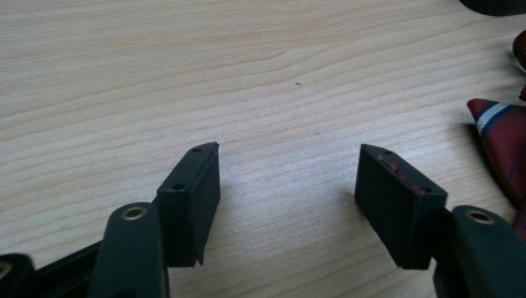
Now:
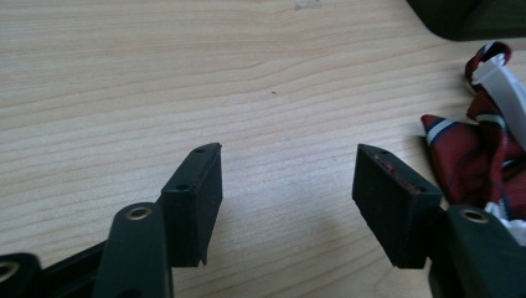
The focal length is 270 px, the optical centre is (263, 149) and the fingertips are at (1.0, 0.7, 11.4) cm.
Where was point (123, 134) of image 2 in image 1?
[141, 135]
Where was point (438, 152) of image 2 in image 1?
[492, 140]
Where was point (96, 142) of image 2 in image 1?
[113, 144]
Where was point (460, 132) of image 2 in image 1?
[517, 116]
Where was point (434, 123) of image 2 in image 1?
[485, 108]
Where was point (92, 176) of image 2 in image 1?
[110, 181]
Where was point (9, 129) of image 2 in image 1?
[26, 135]
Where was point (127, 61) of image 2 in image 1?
[141, 58]
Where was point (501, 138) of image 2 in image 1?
out of view
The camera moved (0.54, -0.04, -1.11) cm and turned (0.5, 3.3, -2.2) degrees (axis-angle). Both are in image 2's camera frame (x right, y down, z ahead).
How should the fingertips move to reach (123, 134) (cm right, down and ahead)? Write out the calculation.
In image 1: (141, 135)
Lens distortion: small
Corrected for the turn = (141, 135) rotated by (-0.5, -3.3, 2.2) degrees = (122, 132)
Parallax in y = 132 − 134 = -2 px, too small to triangulate
Depth by eye ≈ 13.1 cm
Right of the camera = (x − centre x) × depth ÷ focal length = (123 − 263) × 13.1 ÷ 270 = -6.8 cm
Down from the camera = (y − centre y) × depth ÷ focal length = (134 − 149) × 13.1 ÷ 270 = -0.7 cm
From the fingertips = (right, down, depth) − fingertips = (-6.8, -0.7, 13.1) − (1.0, 0.7, 11.4) = (-7.8, -1.4, 1.7) cm
Between the fingers? no
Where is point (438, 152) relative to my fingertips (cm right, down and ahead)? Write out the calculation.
In image 1: (492, 140)
Lens distortion: small
Corrected for the turn = (492, 140) rotated by (-0.5, -3.3, 2.2) degrees = (467, 151)
Parallax in x = 467 − 438 = 29 px
Pixels from centre = 467 − 263 = 204 px
Depth = (focal length × move right − pixels from centre × move ahead) ÷ parallax = (270 × 0.54 − 204 × (-1.11)) ÷ 29 = (145.8 − (-226.44)) ÷ 29 = 372.24 ÷ 29 = 12.8 cm
Right of the camera = (x − centre x) × depth ÷ focal length = (438 − 263) × 12.8 ÷ 270 = 8.3 cm
Down from the camera = (y − centre y) × depth ÷ focal length = (152 − 149) × 12.8 ÷ 270 = 0.1 cm
From the fingertips = (right, down, depth) − fingertips = (8.3, 0.1, 12.8) − (1.0, 0.7, 11.4) = (7.3, -0.6, 1.4) cm
Between the fingers? no
